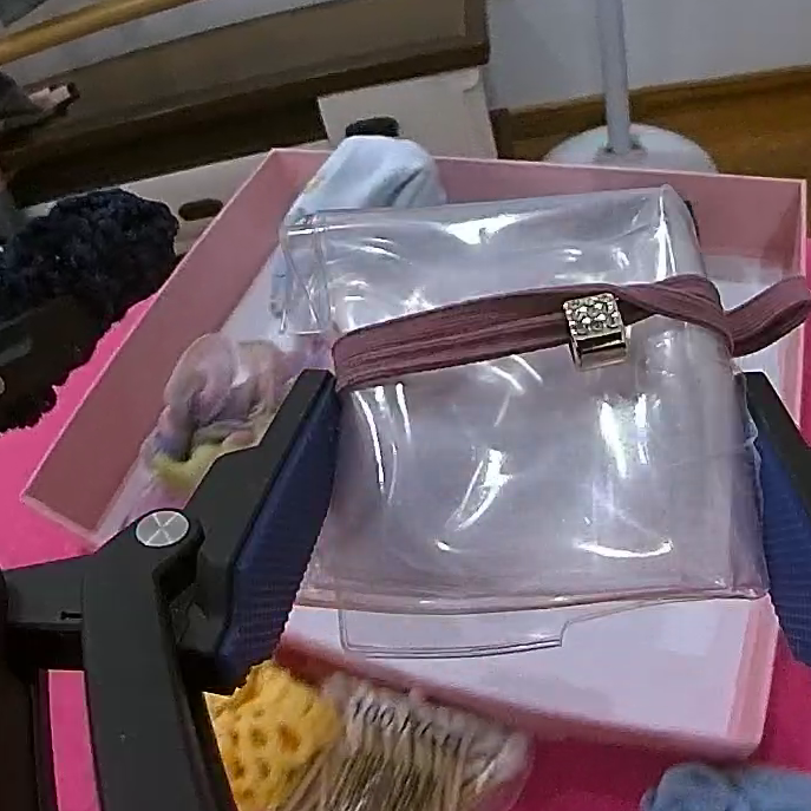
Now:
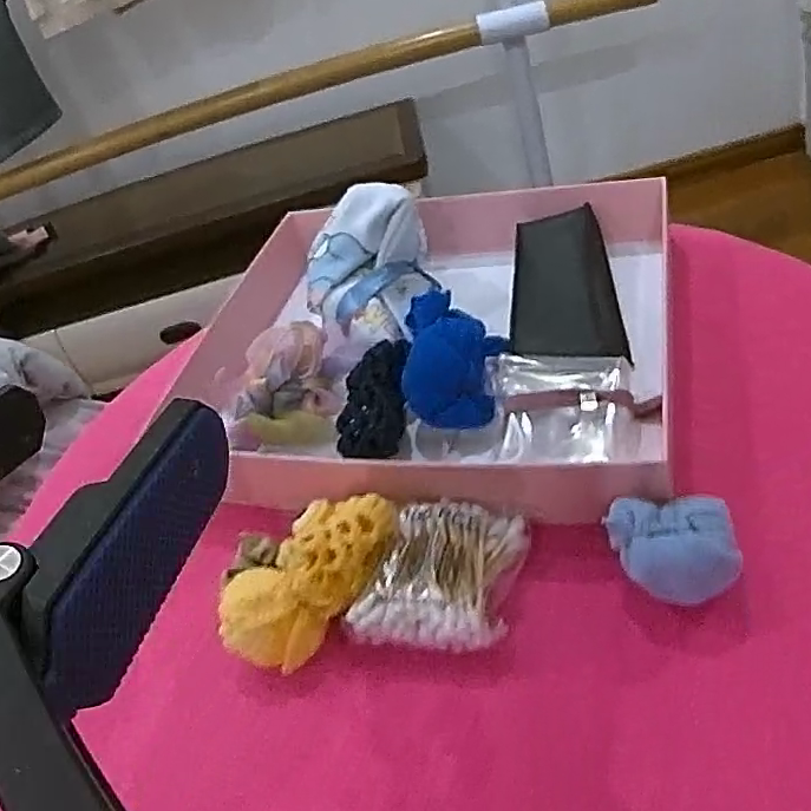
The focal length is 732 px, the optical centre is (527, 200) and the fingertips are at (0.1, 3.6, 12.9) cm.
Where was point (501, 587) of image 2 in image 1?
out of view
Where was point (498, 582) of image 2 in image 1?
out of view
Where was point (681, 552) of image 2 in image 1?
out of view
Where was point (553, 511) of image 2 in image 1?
[572, 733]
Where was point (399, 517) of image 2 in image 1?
[344, 719]
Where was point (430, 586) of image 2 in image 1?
out of view
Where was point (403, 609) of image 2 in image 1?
out of view
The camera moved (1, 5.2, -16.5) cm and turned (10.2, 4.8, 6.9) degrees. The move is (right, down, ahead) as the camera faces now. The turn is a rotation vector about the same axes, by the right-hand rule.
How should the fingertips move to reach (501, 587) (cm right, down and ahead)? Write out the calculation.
In image 1: out of view, so can't triangulate
Depth ≈ 29.2 cm
Right of the camera ≈ -1.2 cm
Down from the camera ≈ 17.2 cm
Offset = (right, down, depth) - fingertips = (-1.2, 17.2, 29.2) - (0.1, 3.6, 12.9) = (-1.3, 13.6, 16.3) cm
Between the fingers? no
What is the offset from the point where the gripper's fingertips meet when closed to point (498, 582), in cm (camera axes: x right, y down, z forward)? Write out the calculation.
In image 1: out of view, so can't triangulate
Depth ≈ 29.1 cm
Right of the camera ≈ -1.3 cm
Down from the camera ≈ 16.9 cm
Offset = (right, down, depth) - fingertips = (-1.3, 16.9, 29.1) - (0.1, 3.6, 12.9) = (-1.4, 13.3, 16.2) cm
Between the fingers? no
